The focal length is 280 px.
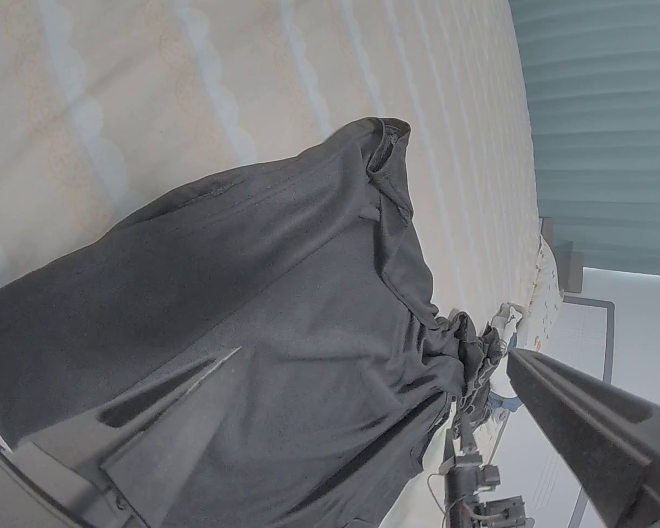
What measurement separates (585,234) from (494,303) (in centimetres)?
132.0

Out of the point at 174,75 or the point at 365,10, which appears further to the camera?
the point at 365,10

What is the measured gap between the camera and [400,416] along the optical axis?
36.2 cm

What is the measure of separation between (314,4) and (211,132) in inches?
5.65

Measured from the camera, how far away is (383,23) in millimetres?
229

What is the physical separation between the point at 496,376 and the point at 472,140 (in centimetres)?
51.0

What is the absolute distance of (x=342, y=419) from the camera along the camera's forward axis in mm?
274

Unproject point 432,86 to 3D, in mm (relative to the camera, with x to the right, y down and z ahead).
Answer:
(132, -233, 311)

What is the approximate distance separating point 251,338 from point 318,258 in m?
0.077

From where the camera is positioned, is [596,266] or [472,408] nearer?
[472,408]

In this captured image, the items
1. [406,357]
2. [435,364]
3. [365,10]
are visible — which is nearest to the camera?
[365,10]

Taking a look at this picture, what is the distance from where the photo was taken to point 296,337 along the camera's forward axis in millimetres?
221

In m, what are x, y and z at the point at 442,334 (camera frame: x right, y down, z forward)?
(0.162, 0.107, 0.395)

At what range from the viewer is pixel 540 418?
6.7 centimetres

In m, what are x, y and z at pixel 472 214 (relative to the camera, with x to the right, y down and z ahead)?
(0.254, -0.084, 0.460)

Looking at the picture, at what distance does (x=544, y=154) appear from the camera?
1.172 m

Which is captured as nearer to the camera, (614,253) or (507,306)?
(507,306)

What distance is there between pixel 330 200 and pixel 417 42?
0.261m

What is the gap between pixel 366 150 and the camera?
0.224 meters

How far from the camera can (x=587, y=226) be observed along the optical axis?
1.251 m

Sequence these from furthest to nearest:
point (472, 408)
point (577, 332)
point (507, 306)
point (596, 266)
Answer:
1. point (596, 266)
2. point (577, 332)
3. point (507, 306)
4. point (472, 408)

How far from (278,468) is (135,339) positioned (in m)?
0.170

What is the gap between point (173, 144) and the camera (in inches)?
5.56
